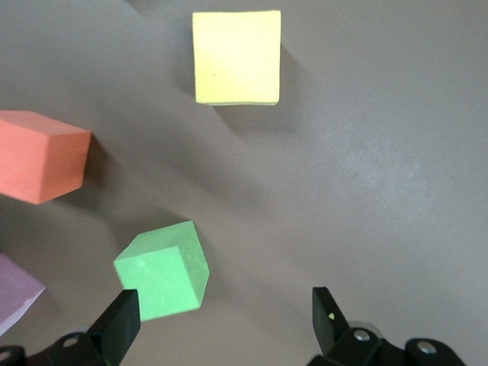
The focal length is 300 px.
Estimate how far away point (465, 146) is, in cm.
26.6
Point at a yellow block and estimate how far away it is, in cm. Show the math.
Position in the image: (236, 45)
Edges: (194, 57), (279, 57)
Size in pixels = 279 - 194 = 85 px
Actual size ≈ 5.8 cm
Distance = focal length · actual size / size in pixels = 300 · 5.8 / 85 = 20.5 cm
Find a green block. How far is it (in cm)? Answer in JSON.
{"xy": [163, 264], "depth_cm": 24.3}
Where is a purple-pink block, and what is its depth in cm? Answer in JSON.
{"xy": [20, 289], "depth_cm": 29.7}
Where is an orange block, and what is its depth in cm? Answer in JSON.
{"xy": [43, 150], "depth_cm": 22.2}
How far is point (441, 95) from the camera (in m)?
0.256
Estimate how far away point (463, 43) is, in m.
0.246
